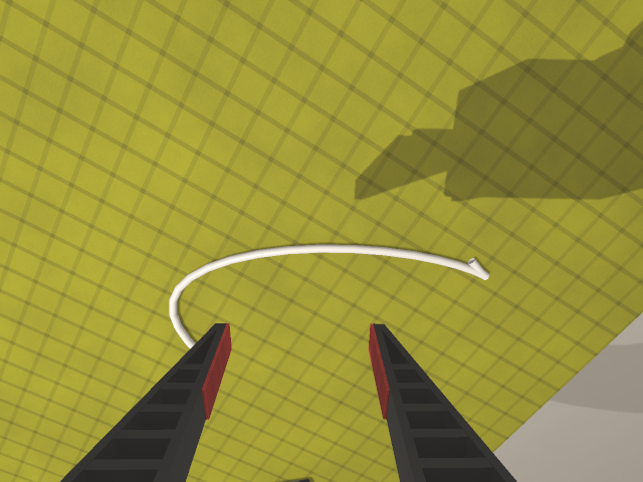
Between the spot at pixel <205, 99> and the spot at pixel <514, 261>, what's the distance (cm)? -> about 20.8 cm
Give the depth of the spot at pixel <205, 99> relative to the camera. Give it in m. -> about 0.201 m
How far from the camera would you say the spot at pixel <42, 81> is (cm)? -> about 19.8 cm
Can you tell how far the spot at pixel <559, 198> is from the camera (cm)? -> about 22.0 cm
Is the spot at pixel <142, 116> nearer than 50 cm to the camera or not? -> yes
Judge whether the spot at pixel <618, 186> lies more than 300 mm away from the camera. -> no
